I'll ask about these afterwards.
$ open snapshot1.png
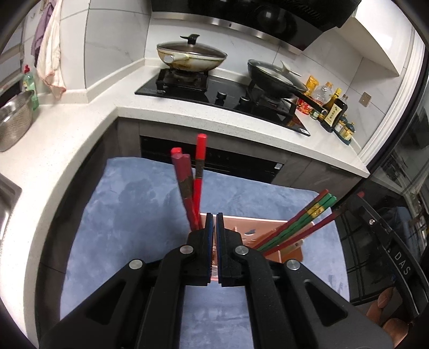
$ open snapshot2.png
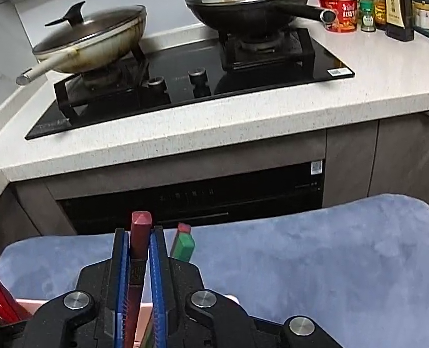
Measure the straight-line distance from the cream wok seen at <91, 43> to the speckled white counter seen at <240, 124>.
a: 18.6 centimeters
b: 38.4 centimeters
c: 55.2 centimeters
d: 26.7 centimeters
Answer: b
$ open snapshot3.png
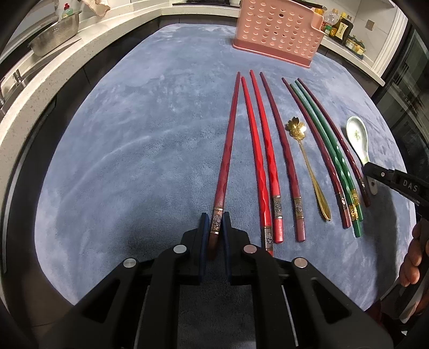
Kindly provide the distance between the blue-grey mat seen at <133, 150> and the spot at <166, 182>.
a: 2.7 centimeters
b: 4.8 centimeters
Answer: b
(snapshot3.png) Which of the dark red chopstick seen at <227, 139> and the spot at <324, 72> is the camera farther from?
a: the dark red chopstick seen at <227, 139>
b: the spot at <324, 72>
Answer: b
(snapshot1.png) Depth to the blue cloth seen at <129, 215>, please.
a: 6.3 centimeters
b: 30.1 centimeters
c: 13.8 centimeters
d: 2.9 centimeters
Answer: b
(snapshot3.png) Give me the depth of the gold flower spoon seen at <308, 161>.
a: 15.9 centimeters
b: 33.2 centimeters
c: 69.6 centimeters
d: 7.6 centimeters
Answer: a
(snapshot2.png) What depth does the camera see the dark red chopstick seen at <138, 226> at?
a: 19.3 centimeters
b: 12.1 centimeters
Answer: b
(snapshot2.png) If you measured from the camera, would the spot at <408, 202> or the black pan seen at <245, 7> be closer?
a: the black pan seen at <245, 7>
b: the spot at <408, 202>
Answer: b
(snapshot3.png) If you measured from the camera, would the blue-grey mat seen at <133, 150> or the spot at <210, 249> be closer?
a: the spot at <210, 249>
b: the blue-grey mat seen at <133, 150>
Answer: a
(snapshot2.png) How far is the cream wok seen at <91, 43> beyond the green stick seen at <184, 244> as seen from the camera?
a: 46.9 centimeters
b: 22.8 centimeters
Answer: a
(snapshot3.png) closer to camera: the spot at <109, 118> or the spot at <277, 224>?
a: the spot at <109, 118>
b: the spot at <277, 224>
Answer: b
